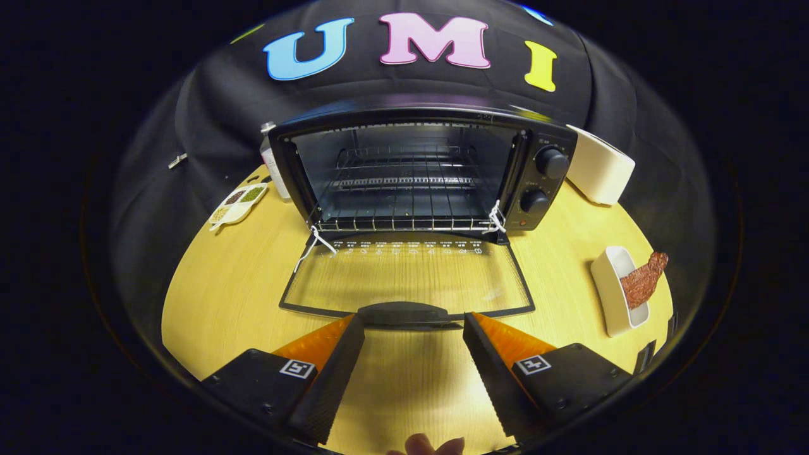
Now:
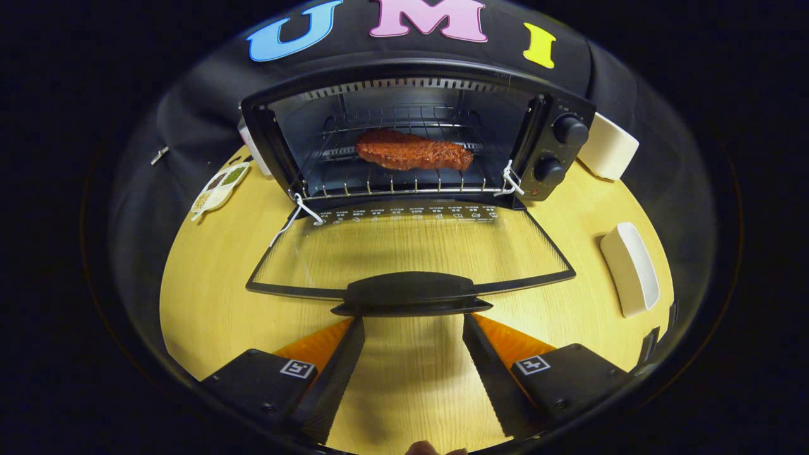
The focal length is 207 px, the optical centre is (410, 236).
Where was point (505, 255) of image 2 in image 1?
[493, 279]
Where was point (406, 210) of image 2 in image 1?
[404, 244]
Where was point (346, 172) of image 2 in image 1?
[355, 202]
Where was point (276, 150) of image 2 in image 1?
[297, 180]
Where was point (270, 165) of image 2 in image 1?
[292, 194]
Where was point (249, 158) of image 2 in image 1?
[267, 179]
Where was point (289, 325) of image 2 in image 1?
[297, 331]
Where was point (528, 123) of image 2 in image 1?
[512, 158]
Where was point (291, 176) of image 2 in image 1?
[309, 206]
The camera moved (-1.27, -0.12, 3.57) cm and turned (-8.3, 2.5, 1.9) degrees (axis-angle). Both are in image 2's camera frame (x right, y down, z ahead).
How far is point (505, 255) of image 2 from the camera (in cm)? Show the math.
Same point in image 1: (493, 279)
Lens distortion: too large to triangulate
Estimated depth ~ 21.4 cm
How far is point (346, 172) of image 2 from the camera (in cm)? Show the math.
Same point in image 1: (355, 202)
Lens distortion: too large to triangulate
Estimated depth ~ 27.2 cm
